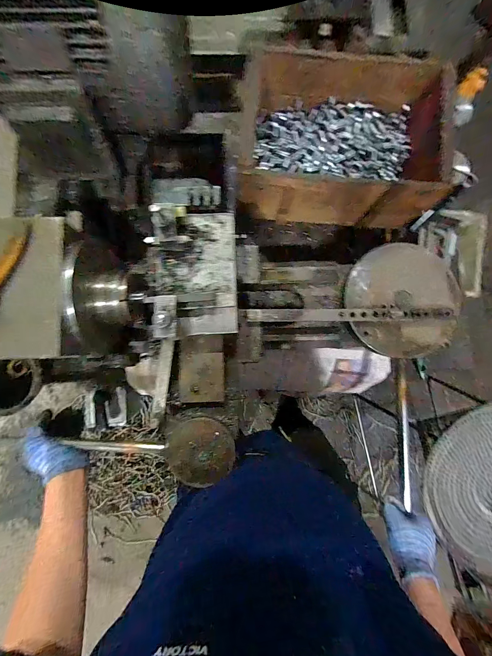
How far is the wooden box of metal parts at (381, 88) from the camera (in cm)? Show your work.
Opposite edges: (238, 138), (453, 138)
Actual span ~ 41.0 cm
Span in the image = 453 - 238 = 215 px
Focal length ~ 280 px
Distance from the camera = focal length * actual span / span in the image = 280 * 41.0 / 215 = 53.4 cm
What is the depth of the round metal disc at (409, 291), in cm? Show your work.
Opposite edges: (343, 300), (461, 300)
Actual span ~ 19.6 cm
Span in the image = 461 - 343 = 118 px
Distance from the camera = focal length * actual span / span in the image = 280 * 19.6 / 118 = 46.5 cm
